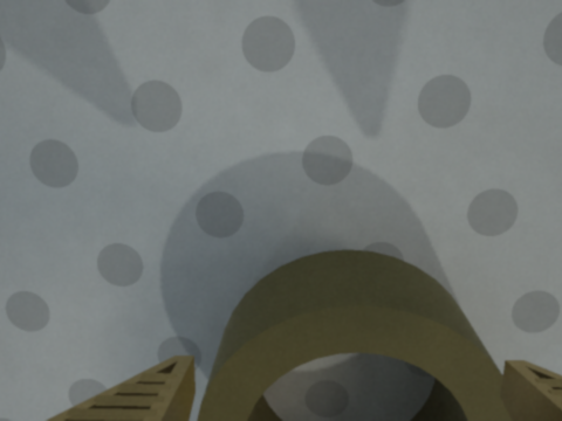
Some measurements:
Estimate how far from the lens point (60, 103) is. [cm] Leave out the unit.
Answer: 18.7
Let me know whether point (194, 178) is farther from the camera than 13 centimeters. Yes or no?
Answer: Yes.
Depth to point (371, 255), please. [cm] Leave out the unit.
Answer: 19.2
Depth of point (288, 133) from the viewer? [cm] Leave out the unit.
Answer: 18.6
